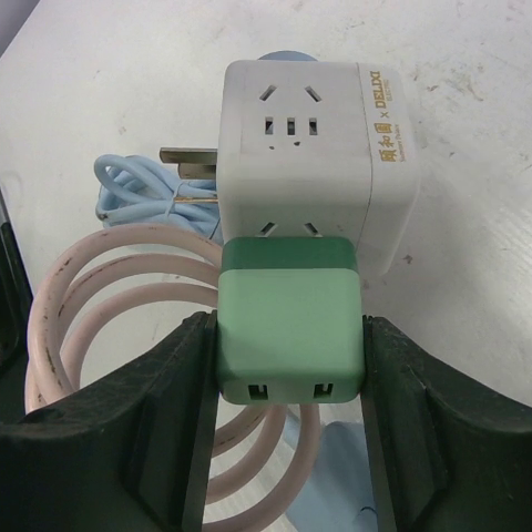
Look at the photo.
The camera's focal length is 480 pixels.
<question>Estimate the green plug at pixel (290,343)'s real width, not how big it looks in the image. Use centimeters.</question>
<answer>Probably around 3.9 cm.</answer>
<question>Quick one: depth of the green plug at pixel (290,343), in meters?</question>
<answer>Looks like 0.127 m.</answer>
